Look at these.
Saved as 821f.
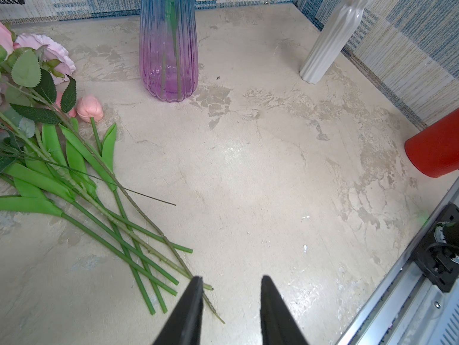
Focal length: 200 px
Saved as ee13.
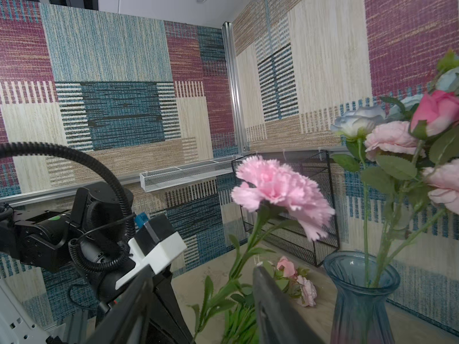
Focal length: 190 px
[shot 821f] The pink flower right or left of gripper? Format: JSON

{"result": "left"}

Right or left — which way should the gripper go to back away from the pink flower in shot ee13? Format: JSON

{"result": "left"}

